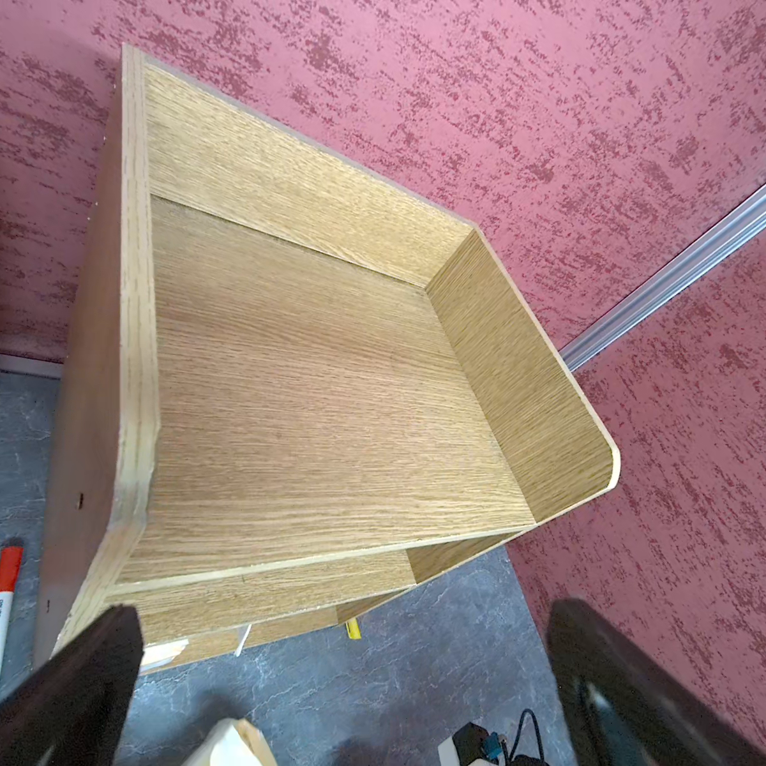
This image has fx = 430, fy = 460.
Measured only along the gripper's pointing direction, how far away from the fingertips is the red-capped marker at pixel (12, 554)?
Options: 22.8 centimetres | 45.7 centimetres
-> 22.8 centimetres
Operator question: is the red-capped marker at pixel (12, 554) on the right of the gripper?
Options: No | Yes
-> No
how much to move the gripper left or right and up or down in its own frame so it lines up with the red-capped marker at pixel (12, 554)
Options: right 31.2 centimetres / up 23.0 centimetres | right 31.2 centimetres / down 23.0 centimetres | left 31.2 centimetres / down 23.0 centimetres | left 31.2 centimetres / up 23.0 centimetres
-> left 31.2 centimetres / down 23.0 centimetres
